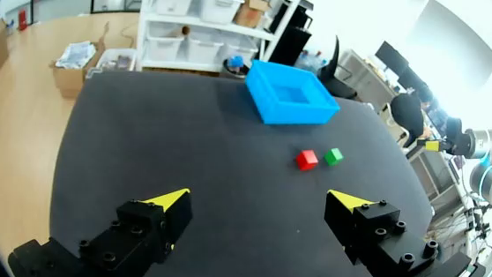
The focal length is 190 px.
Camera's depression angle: 46°
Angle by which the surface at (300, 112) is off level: 88°
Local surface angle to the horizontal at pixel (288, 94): 2°
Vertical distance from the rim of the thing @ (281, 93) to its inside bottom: 67 mm
